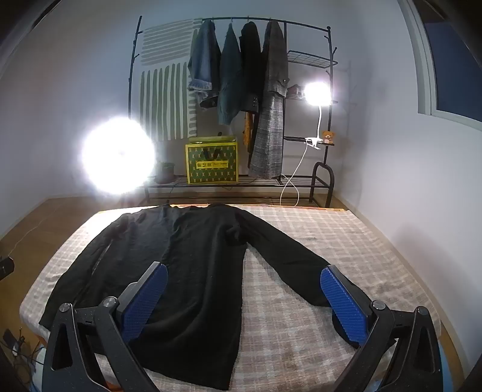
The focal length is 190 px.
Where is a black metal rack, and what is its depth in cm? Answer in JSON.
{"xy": [312, 181], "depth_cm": 146.2}
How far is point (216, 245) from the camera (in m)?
0.435
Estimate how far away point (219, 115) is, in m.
0.897
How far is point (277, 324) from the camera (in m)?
0.273
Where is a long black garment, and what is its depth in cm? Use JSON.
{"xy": [188, 340], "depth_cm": 22.9}
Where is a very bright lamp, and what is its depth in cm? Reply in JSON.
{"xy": [117, 151], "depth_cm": 70.3}
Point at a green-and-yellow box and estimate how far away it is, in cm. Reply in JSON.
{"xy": [211, 158], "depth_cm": 111.5}
